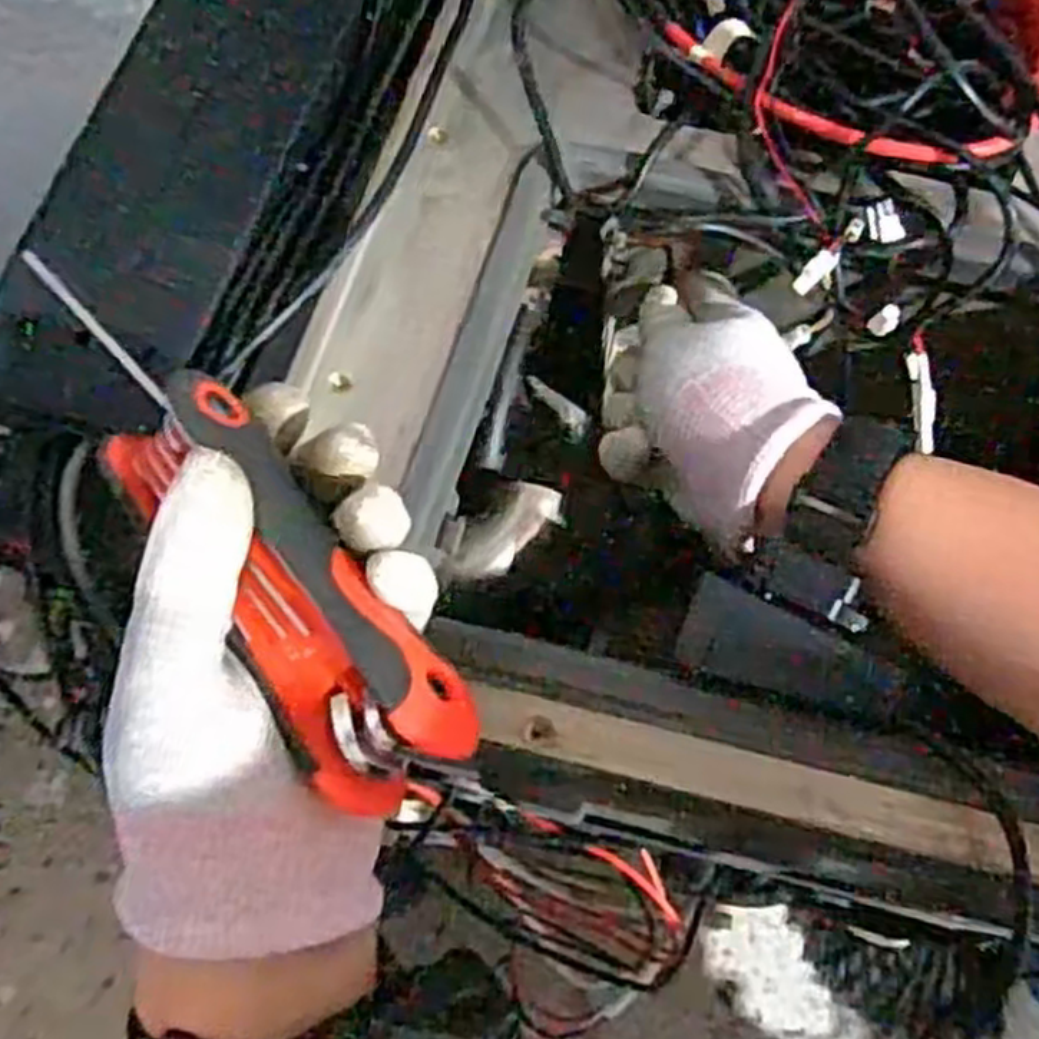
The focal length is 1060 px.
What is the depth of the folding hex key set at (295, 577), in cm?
27.9
